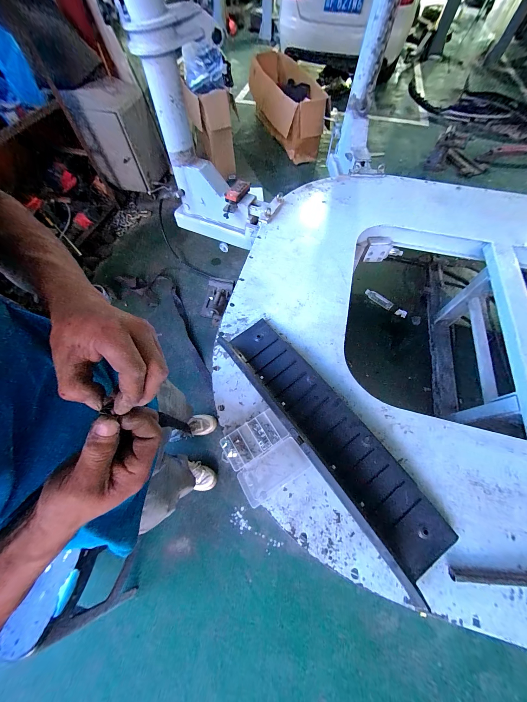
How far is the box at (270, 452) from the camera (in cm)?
70.2
